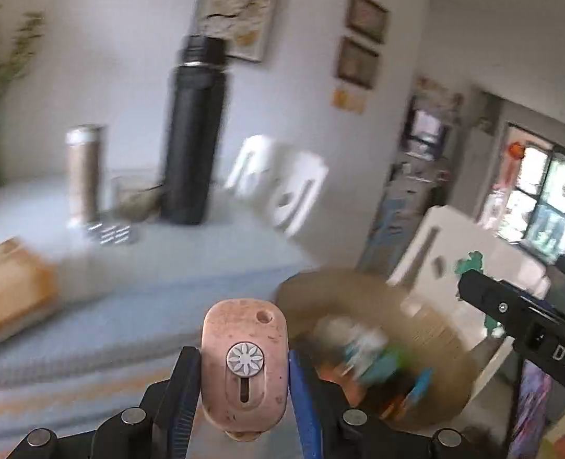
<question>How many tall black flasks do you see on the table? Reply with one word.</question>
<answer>One</answer>
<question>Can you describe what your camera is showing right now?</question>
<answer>A small pinkish object with a flower-like design is held up close to the camera, with a blurry dining table, a container of assorted items, white chairs and framed pictures on the wall behind it.</answer>
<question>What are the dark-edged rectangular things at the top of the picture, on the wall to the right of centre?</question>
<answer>They are framed pictures hanging on the wall.</answer>
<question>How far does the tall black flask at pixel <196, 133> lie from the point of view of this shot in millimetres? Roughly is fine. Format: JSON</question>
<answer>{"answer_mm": 561}</answer>
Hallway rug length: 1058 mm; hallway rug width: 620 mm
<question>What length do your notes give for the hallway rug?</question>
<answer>The hallway rug is 1058 mm long.</answer>
